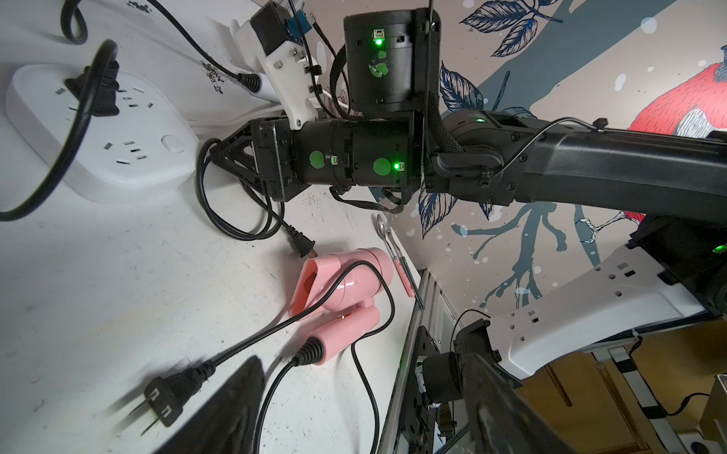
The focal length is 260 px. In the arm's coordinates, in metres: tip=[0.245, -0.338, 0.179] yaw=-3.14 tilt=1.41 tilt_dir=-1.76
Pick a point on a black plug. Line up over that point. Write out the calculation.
Black plug: pixel (167, 393)
Spot straight below the gripper: (164, 436)
Error right in the image: about -0.016 m
Error up in the image: about 0.016 m
Image right, in the arm's axes = (cos(yaw), sin(yaw)) = (cos(-3.14), sin(-3.14)) = (-1.000, -0.002)
Image up, in the arm's axes = (-sin(yaw), cos(yaw)) = (0.002, -1.000)
Move = error right * image right + error up * image up = -0.016 * (-1.000, -0.002) + 0.016 * (0.002, -1.000) = (0.016, -0.016) m
Target = tip + move = (0.245, -0.338) + (0.016, -0.016) = (0.261, -0.354) m
Distance to move = sqrt(0.016^2 + (-0.016)^2) = 0.023 m
Lined up already (within 0.02 m)? 0.023 >= 0.02, so no
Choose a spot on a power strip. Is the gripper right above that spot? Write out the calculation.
Power strip: pixel (134, 158)
Spot straight below the gripper: (164, 436)
Error right in the image: about -0.116 m
Error up in the image: about 0.139 m
Image right, in the arm's axes = (cos(yaw), sin(yaw)) = (cos(-3.14), sin(-3.14)) = (-1.000, -0.002)
Image up, in the arm's axes = (-sin(yaw), cos(yaw)) = (0.002, -1.000)
Move = error right * image right + error up * image up = -0.116 * (-1.000, -0.002) + 0.139 * (0.002, -1.000) = (0.116, -0.139) m
Target = tip + move = (0.245, -0.338) + (0.116, -0.139) = (0.361, -0.477) m
Distance to move = sqrt(0.116^2 + (-0.139)^2) = 0.181 m
Lined up (within 0.02 m)? 0.181 >= 0.02, so no
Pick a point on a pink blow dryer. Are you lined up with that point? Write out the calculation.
Pink blow dryer: pixel (352, 297)
Spot straight below the gripper: (164, 436)
Error right in the image: about 0.119 m
Error up in the image: about 0.136 m
Image right, in the arm's axes = (cos(yaw), sin(yaw)) = (cos(-3.14), sin(-3.14)) = (-1.000, -0.002)
Image up, in the arm's axes = (-sin(yaw), cos(yaw)) = (0.002, -1.000)
Move = error right * image right + error up * image up = 0.119 * (-1.000, -0.002) + 0.136 * (0.002, -1.000) = (-0.119, -0.136) m
Target = tip + move = (0.245, -0.338) + (-0.119, -0.136) = (0.126, -0.474) m
Distance to move = sqrt((-0.119)^2 + (-0.136)^2) = 0.181 m
Lined up (within 0.02 m)? 0.181 >= 0.02, so no
